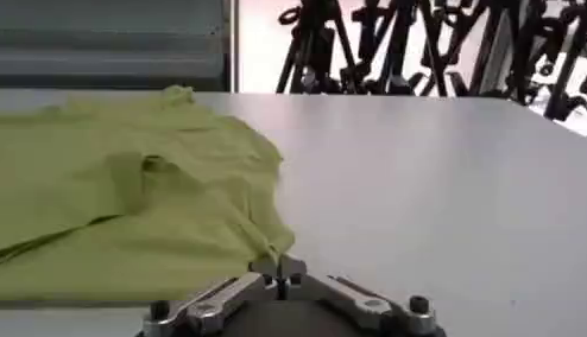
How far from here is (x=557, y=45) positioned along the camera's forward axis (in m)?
1.22

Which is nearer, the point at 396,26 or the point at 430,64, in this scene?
the point at 396,26

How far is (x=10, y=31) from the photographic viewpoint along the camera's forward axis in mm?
1205

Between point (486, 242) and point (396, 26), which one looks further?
point (396, 26)

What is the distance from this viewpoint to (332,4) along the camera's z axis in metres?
0.98

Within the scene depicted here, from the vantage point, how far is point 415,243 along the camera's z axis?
0.878 ft

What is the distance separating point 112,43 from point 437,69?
3.222ft

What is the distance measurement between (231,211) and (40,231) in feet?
0.41

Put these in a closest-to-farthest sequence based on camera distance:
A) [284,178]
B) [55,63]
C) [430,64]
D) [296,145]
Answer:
[284,178] < [296,145] < [55,63] < [430,64]

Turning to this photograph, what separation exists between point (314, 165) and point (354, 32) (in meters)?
0.93

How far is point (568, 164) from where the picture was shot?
15.90 inches

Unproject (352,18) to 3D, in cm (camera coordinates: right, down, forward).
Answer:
(15.7, -40.7, 109.7)

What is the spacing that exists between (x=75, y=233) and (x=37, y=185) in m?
0.08

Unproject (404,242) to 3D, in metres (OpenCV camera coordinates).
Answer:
(0.074, 0.050, 0.267)

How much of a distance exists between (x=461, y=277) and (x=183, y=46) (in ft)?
3.51

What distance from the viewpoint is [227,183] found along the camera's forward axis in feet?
1.04

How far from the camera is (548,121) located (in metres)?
0.52

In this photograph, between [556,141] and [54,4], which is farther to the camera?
[54,4]

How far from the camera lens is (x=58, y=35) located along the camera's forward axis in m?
1.19

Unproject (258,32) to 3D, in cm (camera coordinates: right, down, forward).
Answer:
(-12.1, -45.7, 133.8)

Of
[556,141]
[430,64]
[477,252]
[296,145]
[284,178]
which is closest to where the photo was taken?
[477,252]

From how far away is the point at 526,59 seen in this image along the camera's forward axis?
1.15m

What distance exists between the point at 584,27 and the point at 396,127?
43.66 inches
